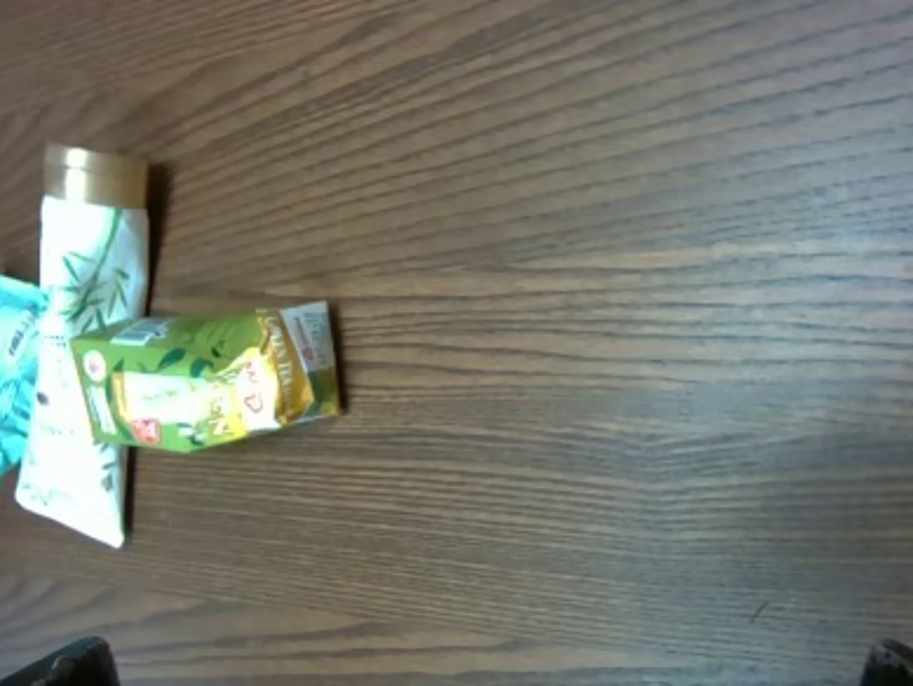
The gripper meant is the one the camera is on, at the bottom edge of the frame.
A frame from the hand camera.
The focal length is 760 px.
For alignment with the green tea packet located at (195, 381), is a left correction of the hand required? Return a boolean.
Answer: true
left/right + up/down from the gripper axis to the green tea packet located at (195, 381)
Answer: left 13.1 cm and down 6.2 cm
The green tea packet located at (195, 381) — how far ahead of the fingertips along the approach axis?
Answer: 24.2 cm
